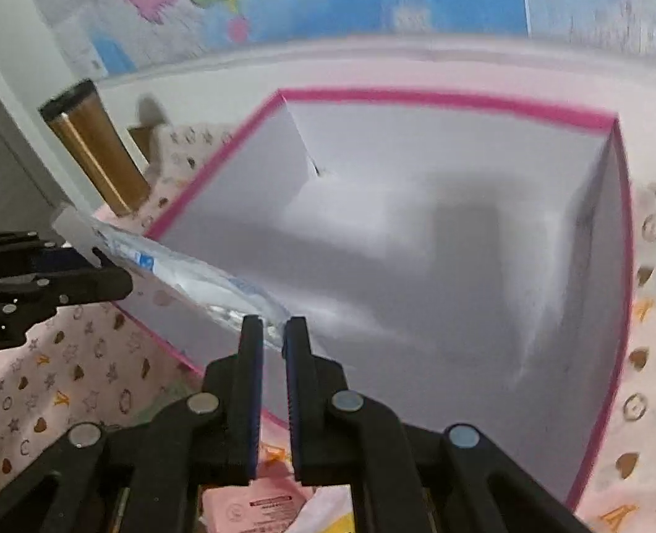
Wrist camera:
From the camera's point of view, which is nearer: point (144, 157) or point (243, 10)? point (243, 10)
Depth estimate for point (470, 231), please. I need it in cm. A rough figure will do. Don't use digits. thirty centimetres
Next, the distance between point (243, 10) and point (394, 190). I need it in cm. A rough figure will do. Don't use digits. twenty-three centimetres
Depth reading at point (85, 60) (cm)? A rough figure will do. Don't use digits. fifty-two centimetres
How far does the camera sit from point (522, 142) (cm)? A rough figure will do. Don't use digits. twenty-four centimetres
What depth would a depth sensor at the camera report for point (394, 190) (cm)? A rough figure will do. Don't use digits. thirty-six centimetres
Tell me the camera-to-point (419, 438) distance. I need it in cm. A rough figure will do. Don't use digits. seven centimetres
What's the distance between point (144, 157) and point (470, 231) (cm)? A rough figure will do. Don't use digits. fifty-six centimetres
